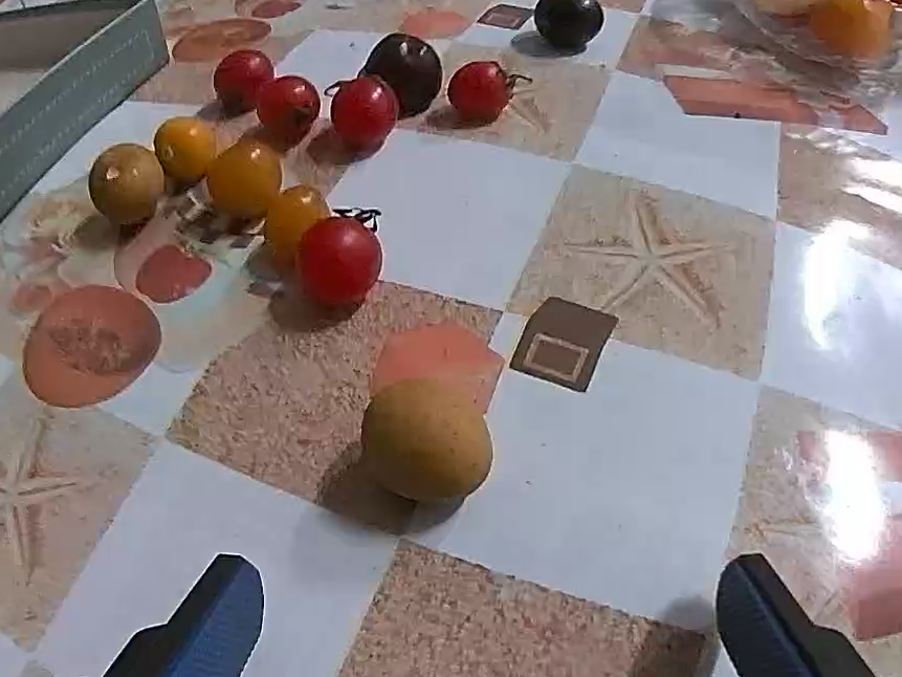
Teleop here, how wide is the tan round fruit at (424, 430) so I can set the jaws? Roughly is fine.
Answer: 1 inch
